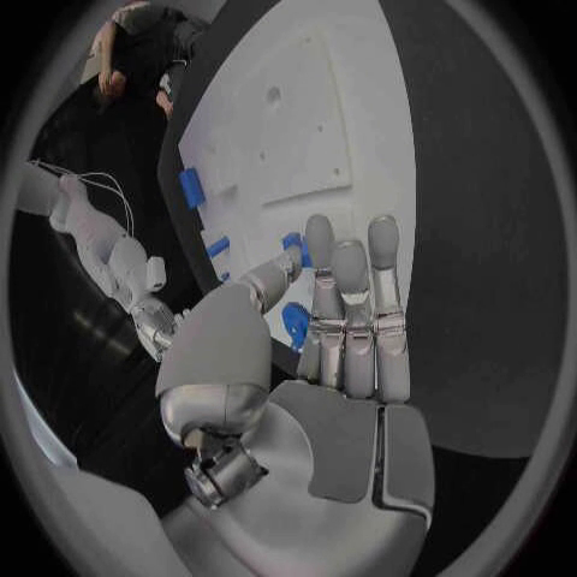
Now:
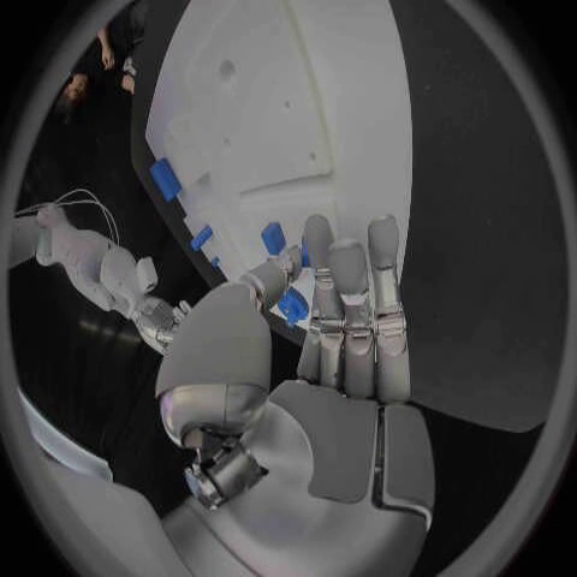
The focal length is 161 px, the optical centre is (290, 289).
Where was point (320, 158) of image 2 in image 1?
[343, 172]
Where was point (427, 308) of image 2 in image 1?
[434, 322]
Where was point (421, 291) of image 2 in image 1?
[428, 304]
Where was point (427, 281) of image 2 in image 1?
[433, 292]
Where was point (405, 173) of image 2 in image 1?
[411, 188]
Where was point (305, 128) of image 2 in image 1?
[332, 147]
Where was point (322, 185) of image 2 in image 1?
[341, 199]
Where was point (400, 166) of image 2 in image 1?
[407, 182]
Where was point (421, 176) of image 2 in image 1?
[424, 190]
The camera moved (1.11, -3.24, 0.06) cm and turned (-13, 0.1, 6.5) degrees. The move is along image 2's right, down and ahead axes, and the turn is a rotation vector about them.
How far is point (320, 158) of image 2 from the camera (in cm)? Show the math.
Match in image 1: (343, 172)
Lens distortion: too large to triangulate
Depth ≈ 9.1 cm
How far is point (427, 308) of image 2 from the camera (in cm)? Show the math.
Match in image 1: (434, 322)
Lens distortion: too large to triangulate
Depth ≈ 12.3 cm
